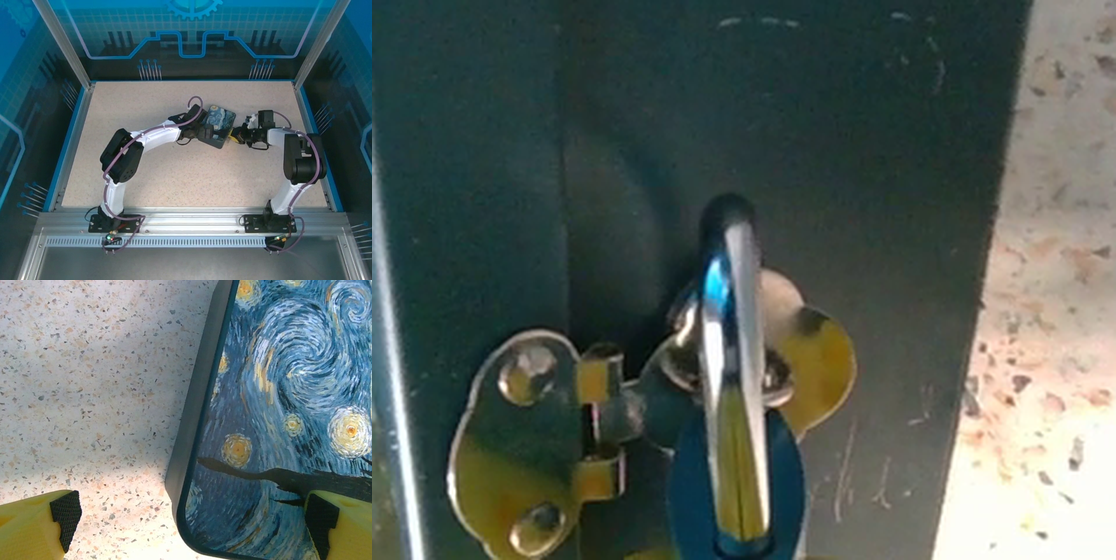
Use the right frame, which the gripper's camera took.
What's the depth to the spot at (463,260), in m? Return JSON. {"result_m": 0.075}
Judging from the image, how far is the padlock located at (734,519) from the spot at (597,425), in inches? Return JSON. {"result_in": 0.9}
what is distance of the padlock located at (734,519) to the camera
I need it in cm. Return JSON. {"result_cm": 7.2}
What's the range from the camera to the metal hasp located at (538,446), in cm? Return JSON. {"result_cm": 8.7}
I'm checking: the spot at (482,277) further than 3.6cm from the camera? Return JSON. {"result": true}
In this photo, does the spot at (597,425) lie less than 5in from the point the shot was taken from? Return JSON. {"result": true}
